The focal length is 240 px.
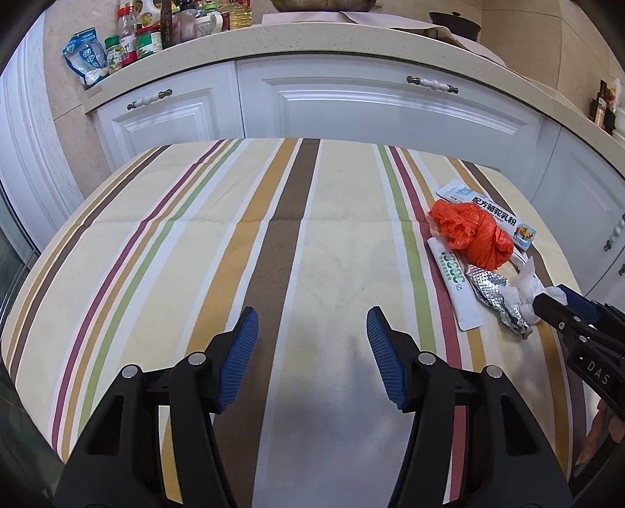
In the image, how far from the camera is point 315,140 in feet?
1.24

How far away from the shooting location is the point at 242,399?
121 millimetres

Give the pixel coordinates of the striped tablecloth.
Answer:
[156,242]

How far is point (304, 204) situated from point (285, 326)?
0.14 metres

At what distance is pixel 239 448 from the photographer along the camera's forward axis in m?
0.10

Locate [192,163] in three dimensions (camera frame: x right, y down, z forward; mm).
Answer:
(-194, -143, 333)

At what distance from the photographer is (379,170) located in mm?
304

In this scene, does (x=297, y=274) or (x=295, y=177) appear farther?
(x=295, y=177)

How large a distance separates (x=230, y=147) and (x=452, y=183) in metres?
0.35

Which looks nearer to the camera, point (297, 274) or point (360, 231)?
point (297, 274)

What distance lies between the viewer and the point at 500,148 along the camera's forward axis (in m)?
0.46

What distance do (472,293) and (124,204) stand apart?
0.43 metres

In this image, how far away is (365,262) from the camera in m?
0.19

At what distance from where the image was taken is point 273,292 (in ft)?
0.57

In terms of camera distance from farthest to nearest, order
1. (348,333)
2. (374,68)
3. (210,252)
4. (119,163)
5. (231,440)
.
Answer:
(119,163)
(374,68)
(210,252)
(348,333)
(231,440)

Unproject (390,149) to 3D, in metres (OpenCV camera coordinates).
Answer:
(0.125, -0.168, 0.357)

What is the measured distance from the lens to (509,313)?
139 mm

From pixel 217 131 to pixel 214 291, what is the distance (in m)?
0.41
